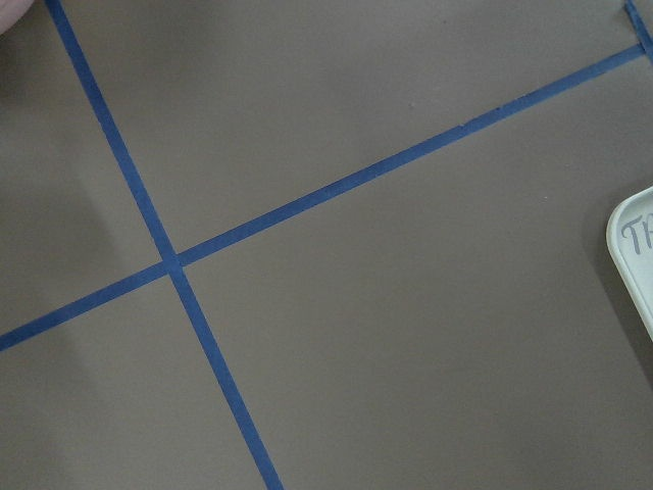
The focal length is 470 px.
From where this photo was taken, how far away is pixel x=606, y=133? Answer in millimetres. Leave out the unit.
366

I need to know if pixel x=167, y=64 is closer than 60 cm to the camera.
Yep

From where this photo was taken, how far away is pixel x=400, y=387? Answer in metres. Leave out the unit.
0.340

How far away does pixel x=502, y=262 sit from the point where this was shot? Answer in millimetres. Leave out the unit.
352

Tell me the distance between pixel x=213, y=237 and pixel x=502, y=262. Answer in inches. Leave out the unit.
8.4

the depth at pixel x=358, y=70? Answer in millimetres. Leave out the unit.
356

